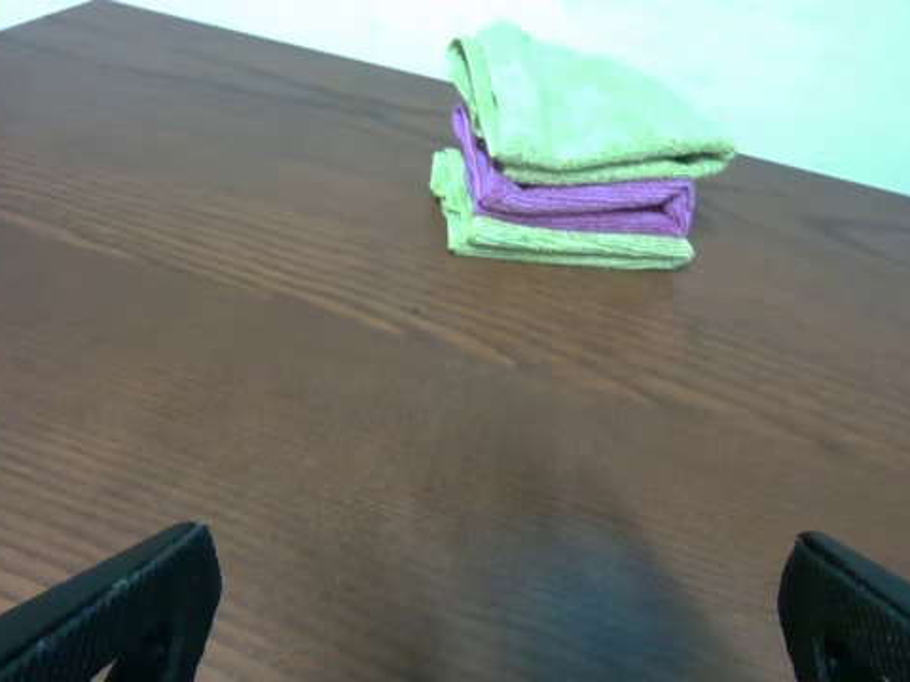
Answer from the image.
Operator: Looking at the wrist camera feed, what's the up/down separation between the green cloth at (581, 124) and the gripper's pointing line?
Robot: up 2.9 cm
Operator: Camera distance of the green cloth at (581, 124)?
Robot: 35.1 cm
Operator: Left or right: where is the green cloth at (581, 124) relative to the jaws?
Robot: right
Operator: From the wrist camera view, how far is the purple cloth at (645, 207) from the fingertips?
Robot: 32.0 cm
